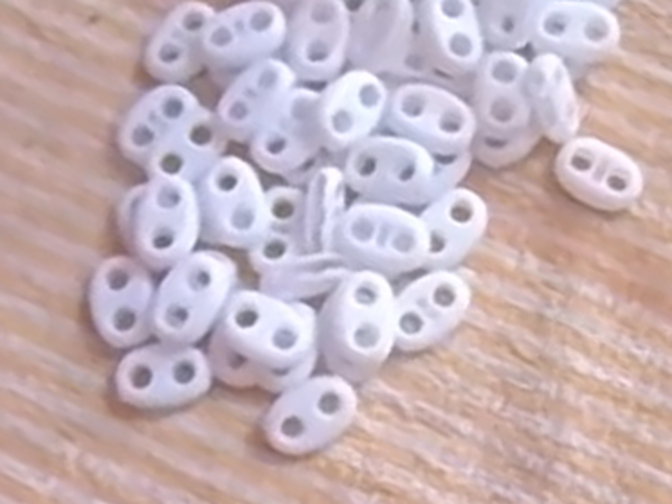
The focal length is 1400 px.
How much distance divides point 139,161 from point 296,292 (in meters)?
0.053

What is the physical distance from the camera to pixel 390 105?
343 millimetres

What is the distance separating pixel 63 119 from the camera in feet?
1.192

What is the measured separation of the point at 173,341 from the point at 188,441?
0.97 inches

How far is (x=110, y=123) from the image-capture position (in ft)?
1.181

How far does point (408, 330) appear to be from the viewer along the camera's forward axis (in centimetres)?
33.6

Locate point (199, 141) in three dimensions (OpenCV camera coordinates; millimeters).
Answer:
(-33, -27, 352)

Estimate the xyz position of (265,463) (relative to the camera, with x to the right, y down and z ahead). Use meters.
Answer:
(-0.017, 0.050, 0.336)

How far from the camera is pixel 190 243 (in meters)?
0.340

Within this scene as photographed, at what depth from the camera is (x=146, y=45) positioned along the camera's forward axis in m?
0.359

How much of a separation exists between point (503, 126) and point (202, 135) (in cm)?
7.4

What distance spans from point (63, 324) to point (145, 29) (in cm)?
7.9

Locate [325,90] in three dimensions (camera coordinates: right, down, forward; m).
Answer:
(-0.002, -0.039, 0.343)

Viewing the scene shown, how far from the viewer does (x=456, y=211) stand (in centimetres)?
34.3

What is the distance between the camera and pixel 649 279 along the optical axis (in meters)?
0.340

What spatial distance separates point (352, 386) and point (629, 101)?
0.333 feet

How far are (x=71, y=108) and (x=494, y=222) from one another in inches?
4.37

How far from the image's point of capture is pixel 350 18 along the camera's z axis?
1.149 ft
